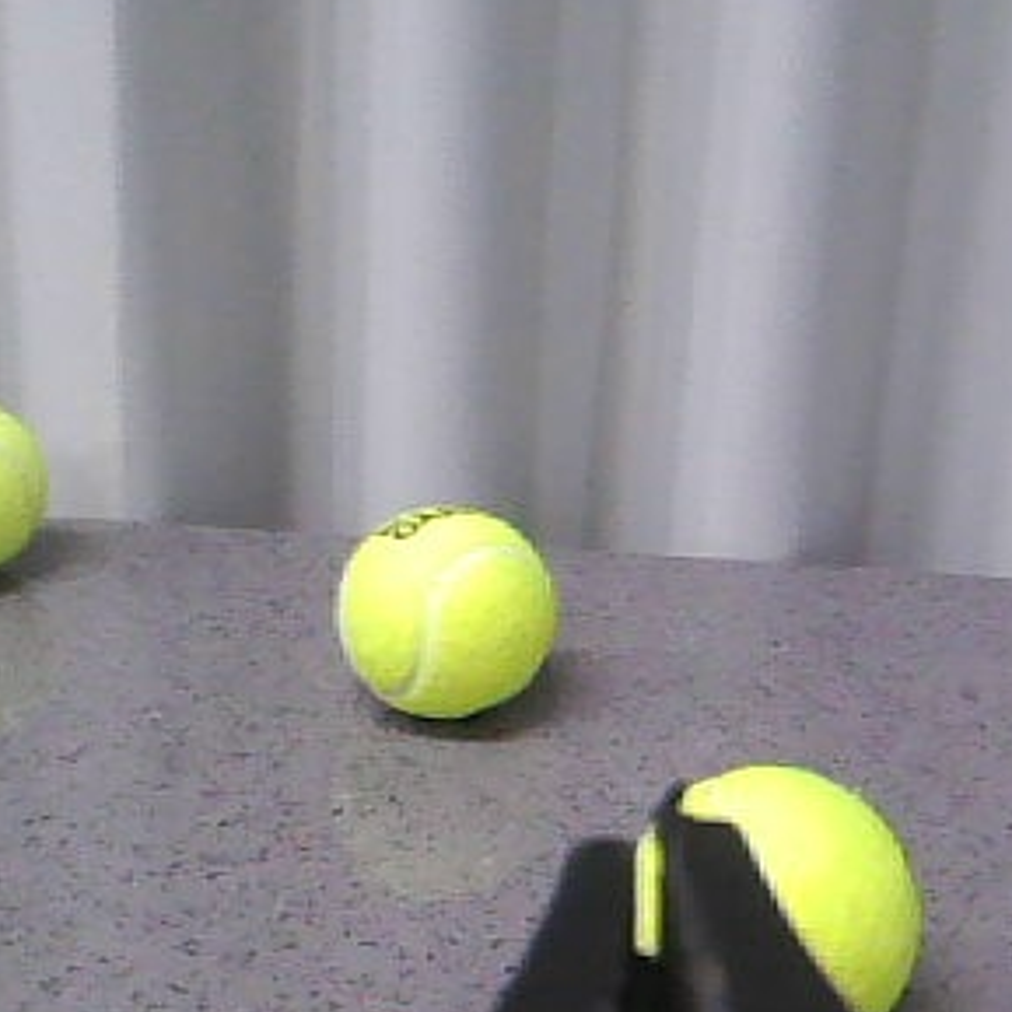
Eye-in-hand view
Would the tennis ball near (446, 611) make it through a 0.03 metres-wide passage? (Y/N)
N
